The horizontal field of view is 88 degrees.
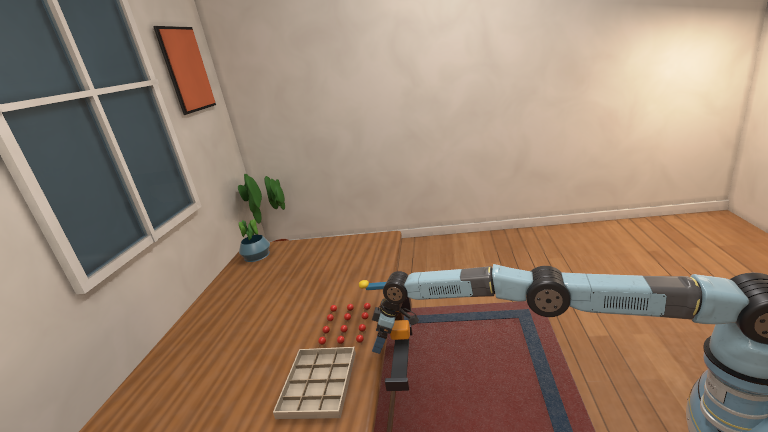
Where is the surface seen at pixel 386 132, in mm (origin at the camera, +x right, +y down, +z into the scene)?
(22, -728, 3490)

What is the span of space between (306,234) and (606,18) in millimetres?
3107

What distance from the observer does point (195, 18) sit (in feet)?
10.529

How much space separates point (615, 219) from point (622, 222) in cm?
7.2

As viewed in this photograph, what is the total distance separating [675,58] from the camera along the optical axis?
302.7 centimetres

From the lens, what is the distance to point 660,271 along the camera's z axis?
2.798 m

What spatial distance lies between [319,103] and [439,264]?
171.3 centimetres

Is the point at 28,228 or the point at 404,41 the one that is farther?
the point at 404,41

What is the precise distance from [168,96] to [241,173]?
102.4 cm

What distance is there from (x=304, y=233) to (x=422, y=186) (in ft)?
4.176

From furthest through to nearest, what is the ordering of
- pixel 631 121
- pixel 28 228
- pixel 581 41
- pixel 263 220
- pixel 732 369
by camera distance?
pixel 263 220 > pixel 631 121 > pixel 581 41 > pixel 28 228 > pixel 732 369

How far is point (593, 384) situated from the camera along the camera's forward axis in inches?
80.35

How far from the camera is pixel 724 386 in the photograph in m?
1.070

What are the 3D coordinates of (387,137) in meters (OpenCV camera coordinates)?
(0.031, -0.688, 3.507)

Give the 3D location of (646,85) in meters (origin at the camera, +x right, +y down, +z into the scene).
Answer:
(2.049, -1.019, 3.123)

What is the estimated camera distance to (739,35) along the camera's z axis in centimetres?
292.4

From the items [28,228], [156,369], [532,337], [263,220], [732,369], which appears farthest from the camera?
[263,220]

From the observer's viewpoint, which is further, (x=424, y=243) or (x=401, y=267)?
(x=424, y=243)

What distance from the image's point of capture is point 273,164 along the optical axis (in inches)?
146.63

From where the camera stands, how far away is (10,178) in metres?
1.726

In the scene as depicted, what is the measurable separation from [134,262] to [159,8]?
1.778m

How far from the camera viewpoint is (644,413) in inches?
73.08

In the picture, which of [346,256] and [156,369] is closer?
[156,369]
